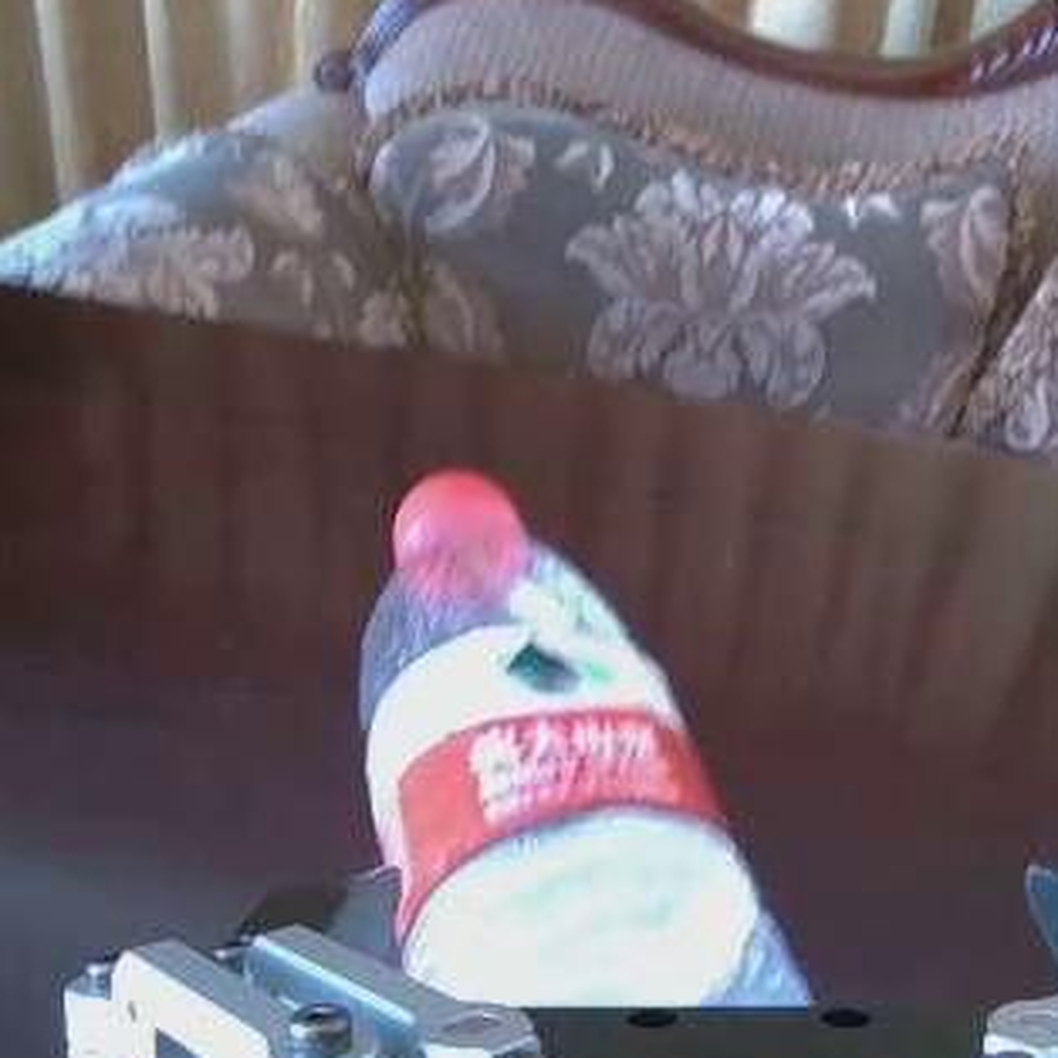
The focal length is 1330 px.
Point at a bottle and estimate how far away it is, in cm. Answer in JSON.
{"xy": [552, 829], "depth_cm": 22.5}
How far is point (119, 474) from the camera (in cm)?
41.9
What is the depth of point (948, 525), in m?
0.444
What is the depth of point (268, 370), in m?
0.489
